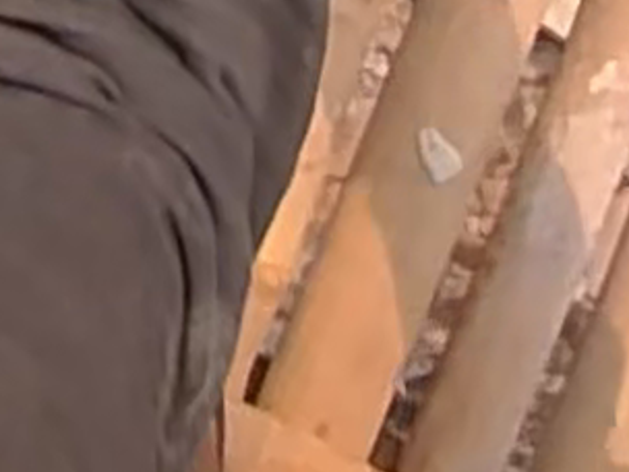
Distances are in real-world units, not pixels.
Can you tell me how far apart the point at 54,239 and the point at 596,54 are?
507 millimetres

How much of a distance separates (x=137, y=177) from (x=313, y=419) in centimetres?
47.1

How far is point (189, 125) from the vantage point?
0.30 metres

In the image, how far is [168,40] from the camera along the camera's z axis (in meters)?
0.30

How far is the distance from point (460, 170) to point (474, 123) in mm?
23

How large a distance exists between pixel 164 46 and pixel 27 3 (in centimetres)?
2.7

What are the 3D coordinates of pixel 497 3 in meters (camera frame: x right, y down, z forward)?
(0.084, -0.107, 0.717)

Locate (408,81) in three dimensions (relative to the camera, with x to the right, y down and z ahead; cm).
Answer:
(4.4, -7.1, 72.7)

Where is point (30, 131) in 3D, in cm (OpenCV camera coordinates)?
(-5.1, -1.9, 28.2)

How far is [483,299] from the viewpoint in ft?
2.50

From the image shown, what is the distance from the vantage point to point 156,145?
298 mm

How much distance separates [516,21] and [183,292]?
0.44 m

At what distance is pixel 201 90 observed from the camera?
0.31m

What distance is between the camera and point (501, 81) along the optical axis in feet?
2.38

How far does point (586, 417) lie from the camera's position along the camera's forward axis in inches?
30.57

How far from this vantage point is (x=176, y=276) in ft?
1.00

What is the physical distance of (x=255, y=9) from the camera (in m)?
0.32
